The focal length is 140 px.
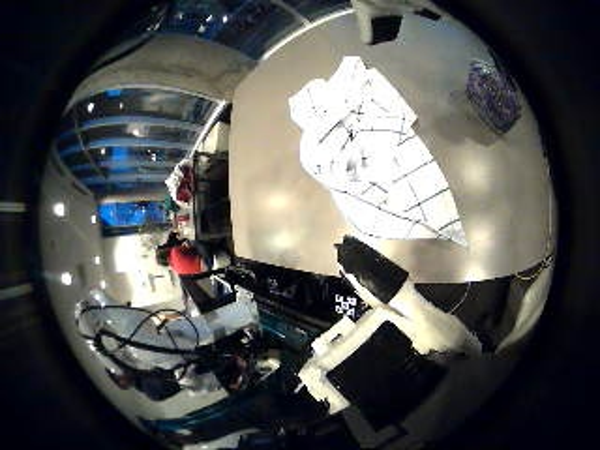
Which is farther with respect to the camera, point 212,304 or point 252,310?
point 212,304

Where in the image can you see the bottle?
(494, 90)

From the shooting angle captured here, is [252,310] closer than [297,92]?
No

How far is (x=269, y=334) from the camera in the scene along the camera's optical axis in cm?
40.4

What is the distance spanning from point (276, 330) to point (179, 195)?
1.481 metres

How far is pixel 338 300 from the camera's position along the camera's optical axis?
0.968ft

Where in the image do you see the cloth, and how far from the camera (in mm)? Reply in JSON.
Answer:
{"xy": [385, 147], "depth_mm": 198}

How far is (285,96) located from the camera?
0.364m

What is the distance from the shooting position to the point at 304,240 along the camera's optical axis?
0.353 m

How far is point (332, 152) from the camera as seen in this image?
24.1 centimetres

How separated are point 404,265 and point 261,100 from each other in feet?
2.247

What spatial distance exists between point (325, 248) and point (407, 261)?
0.173m

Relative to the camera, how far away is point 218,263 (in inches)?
68.28

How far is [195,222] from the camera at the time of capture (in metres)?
1.146

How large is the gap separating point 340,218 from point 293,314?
0.267 metres

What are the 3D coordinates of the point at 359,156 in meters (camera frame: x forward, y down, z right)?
(0.222, -0.111, 0.103)

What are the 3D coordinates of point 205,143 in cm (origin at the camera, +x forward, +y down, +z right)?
(184.7, -125.3, -152.0)

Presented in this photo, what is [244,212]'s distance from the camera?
0.525 metres

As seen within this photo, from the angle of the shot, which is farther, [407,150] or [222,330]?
[222,330]
